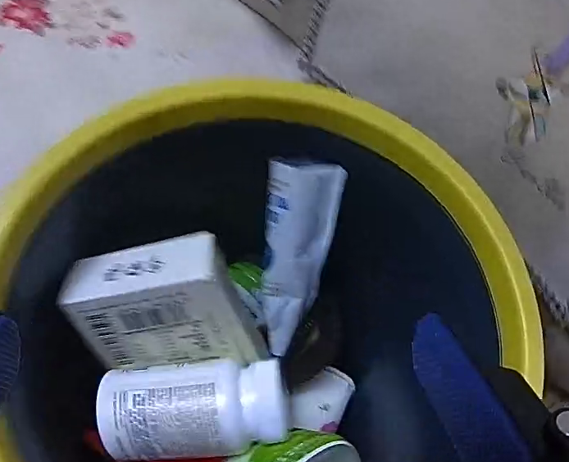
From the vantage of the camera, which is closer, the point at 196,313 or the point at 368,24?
the point at 196,313

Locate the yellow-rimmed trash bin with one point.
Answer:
(502,233)

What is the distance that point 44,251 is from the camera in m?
0.19

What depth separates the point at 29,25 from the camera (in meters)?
0.85

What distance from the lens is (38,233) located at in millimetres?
185

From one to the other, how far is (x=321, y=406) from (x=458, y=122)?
0.47 metres

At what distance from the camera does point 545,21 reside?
2.033 ft

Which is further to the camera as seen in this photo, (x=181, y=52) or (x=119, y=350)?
(x=181, y=52)

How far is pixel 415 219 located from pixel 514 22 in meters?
0.54

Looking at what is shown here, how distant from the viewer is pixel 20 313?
0.18m

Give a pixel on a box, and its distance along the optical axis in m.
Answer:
(158, 298), 0.204 m

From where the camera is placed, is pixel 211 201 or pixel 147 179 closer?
pixel 147 179

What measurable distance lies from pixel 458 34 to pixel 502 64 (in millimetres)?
73

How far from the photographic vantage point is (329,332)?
0.981 feet

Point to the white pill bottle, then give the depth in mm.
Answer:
(191, 409), 205 mm

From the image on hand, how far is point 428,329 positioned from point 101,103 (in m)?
0.78

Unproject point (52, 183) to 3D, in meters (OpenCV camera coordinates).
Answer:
(-0.092, -0.018, 0.185)

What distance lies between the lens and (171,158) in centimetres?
22.2

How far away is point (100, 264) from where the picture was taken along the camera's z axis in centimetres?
21.6

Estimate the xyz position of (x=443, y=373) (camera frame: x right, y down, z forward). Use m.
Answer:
(0.035, 0.031, 0.105)
